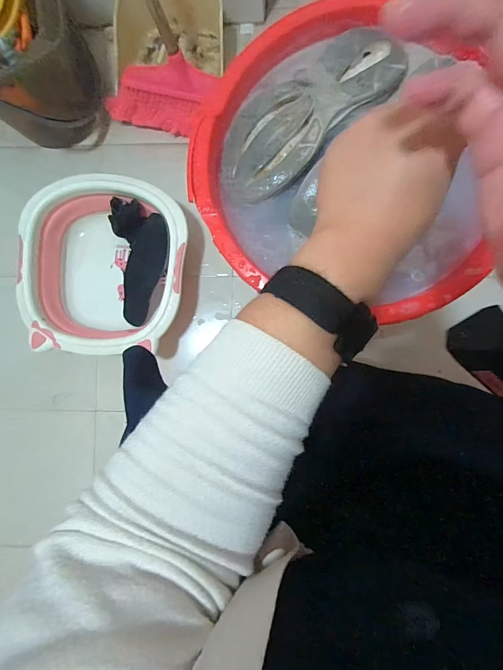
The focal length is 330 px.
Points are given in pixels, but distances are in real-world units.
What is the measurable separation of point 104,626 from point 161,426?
0.09m

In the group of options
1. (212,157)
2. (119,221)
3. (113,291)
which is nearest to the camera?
(212,157)

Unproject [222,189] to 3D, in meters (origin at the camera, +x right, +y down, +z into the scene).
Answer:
(-0.035, -0.175, 0.399)

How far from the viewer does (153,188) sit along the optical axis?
2.121 ft

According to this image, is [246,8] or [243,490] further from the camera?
[246,8]

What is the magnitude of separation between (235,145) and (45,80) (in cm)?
49.5

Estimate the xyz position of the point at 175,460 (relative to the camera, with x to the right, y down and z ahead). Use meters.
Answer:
(-0.041, 0.068, 0.180)

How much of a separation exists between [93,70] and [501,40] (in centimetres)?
80.0

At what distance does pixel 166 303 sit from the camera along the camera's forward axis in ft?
2.11

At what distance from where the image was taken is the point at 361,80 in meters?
0.37

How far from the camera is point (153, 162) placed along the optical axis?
804 mm

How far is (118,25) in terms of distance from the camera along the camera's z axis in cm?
64.2

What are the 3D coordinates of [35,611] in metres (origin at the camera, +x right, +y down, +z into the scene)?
(-0.095, 0.122, 0.146)

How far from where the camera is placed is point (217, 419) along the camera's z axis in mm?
181

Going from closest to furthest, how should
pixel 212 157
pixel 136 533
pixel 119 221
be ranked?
pixel 136 533
pixel 212 157
pixel 119 221

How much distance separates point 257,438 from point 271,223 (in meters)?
0.29

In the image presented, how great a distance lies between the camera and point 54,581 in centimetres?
15.6

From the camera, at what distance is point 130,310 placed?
710 millimetres

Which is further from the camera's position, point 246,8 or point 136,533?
point 246,8

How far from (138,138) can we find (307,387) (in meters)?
0.80

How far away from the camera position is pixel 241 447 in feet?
0.60

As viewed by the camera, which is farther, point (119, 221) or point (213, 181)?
point (119, 221)

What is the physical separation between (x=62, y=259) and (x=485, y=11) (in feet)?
2.47
